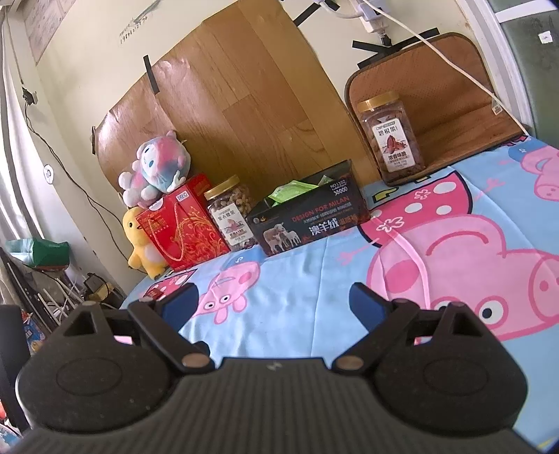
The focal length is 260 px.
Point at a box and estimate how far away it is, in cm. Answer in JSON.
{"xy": [334, 207], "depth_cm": 40.0}
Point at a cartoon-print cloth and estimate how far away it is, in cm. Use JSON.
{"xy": [472, 234], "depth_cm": 23.1}
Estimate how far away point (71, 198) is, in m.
0.739
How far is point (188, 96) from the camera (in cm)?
59.0
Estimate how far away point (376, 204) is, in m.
0.430
